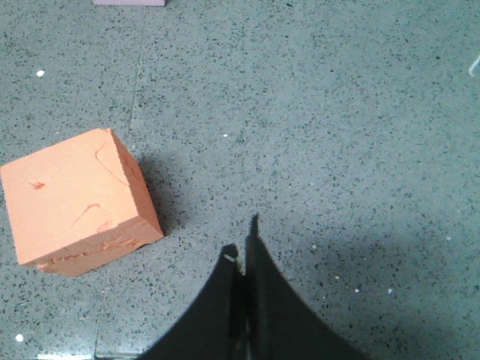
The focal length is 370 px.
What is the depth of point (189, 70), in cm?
29.9
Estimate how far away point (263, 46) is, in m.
0.31
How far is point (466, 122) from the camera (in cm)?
27.2
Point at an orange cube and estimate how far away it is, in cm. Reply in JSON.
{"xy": [80, 208], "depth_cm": 19.6}
